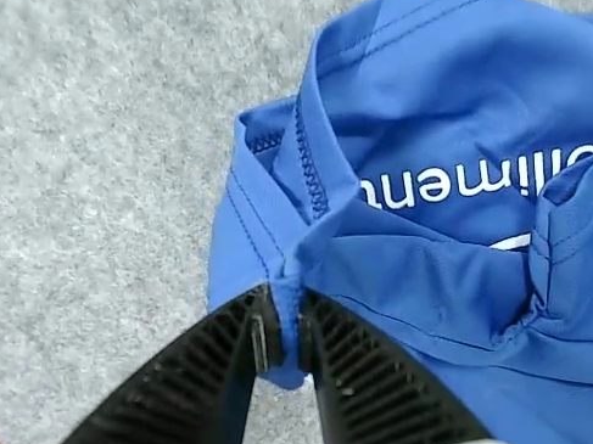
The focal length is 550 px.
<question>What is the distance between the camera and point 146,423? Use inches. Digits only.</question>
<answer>3.5</answer>
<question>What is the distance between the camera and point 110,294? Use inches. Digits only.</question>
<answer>9.1</answer>
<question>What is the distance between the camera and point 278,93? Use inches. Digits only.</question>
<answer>8.4</answer>
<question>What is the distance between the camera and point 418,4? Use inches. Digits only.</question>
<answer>7.2</answer>
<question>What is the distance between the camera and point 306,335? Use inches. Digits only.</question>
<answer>4.8</answer>
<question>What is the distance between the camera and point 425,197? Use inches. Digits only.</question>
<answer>7.9</answer>
